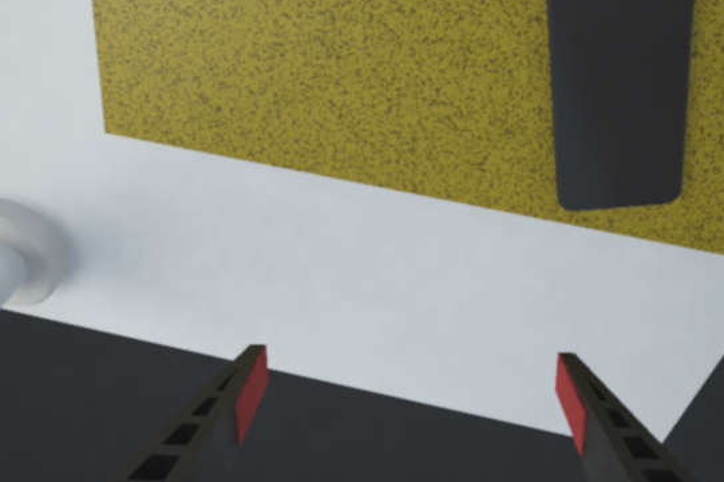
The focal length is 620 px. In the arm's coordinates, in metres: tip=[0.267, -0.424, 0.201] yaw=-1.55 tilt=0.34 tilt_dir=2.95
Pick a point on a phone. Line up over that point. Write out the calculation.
Phone: at (620, 76)
Going straight down, the gripper lands at: (447, 58)
Error right in the image ≈ 0.098 m
Error up in the image ≈ -0.004 m
Image right, in the arm's axes = (cos(yaw), sin(yaw)) = (cos(-1.55), sin(-1.55)) = (0.021, -1.000)
Image up, in the arm's axes = (-sin(yaw), cos(yaw)) = (1.000, 0.021)
Move = error right · image right + error up · image up = 0.098 · (0.021, -1.000) + (-0.004) · (1.000, 0.021) = (-0.002, -0.098) m
Target = tip + move = (0.267, -0.424) + (-0.002, -0.098) = (0.265, -0.522) m
Distance to move = √((-0.002)² + (-0.098)²) = 0.098 m
Lined up already (within 0.02 m)? 0.098 ≥ 0.02, so no
